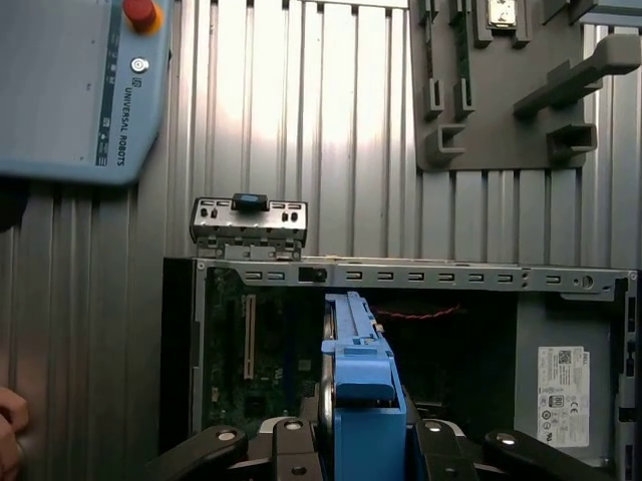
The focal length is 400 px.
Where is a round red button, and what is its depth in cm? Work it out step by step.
Position in the image: (143, 20)
Opposite edges: (125, 15), (155, 15)
Apparent span = 155 - 125 = 30 px
True span ≈ 2.7 cm
Distance = focal length × true span / apparent span = 400 × 2.7 / 30 = 36.0 cm
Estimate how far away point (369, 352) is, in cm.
12.3
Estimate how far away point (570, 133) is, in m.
0.444
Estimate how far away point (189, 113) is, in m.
0.434
